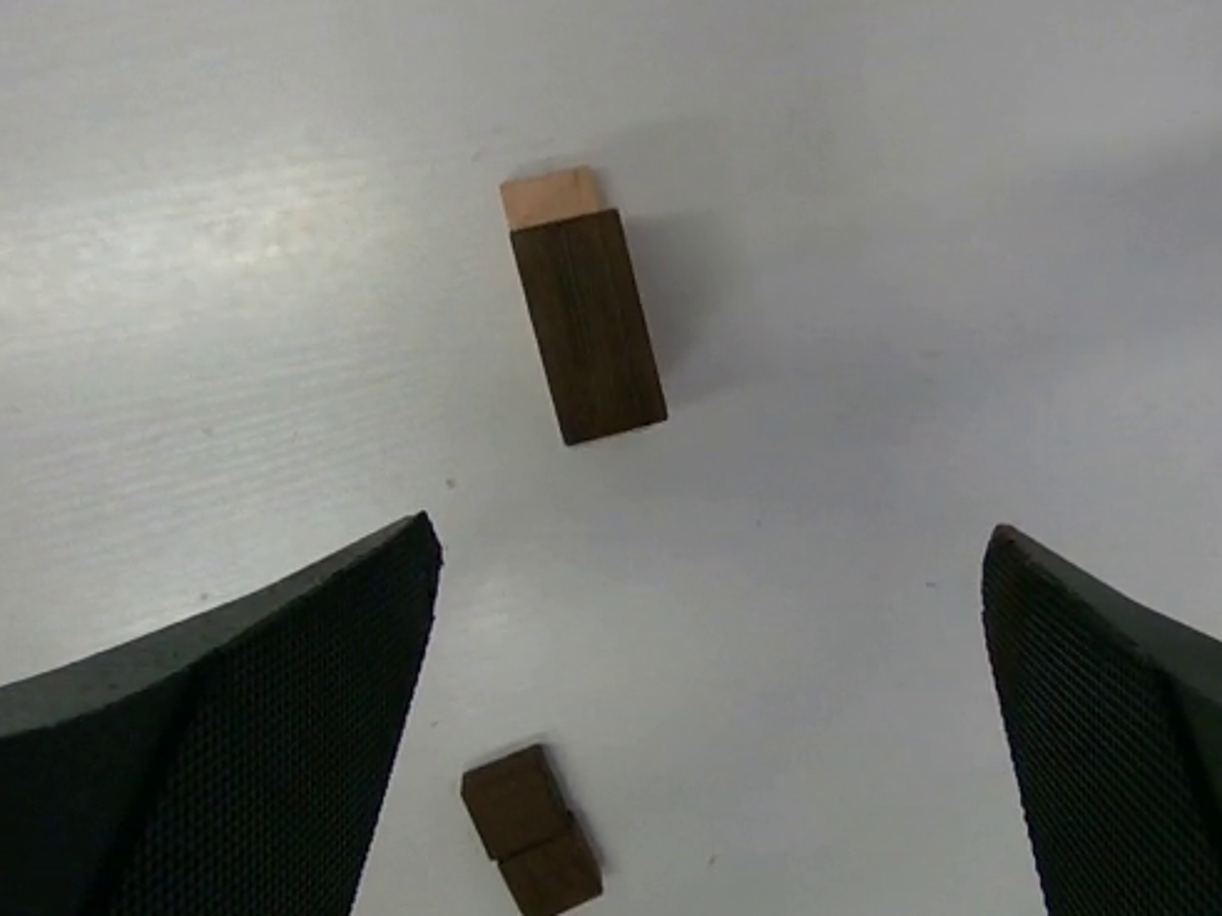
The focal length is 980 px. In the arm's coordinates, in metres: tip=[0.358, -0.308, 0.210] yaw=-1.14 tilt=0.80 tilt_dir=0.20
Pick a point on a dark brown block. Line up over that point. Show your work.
Dark brown block: pixel (551, 879)
Spot straight below the gripper: (618, 434)
Gap right in the image ≈ -0.018 m
Gap up in the image ≈ -0.172 m
Image right, in the arm's axes = (cos(yaw), sin(yaw)) = (cos(-1.14), sin(-1.14)) = (0.418, -0.909)
Image up, in the arm's axes = (-sin(yaw), cos(yaw)) = (0.909, 0.418)
Move = gap right × image right + gap up × image up = -0.018 × (0.418, -0.909) + (-0.172) × (0.909, 0.418) = (-0.164, -0.056) m
Target = tip + move = (0.358, -0.308) + (-0.164, -0.056) = (0.194, -0.364) m
Length of the move = √((-0.164)² + (-0.056)²) = 0.173 m
Lined up before moving (within 0.02 m)? 0.173 ≥ 0.02, so no
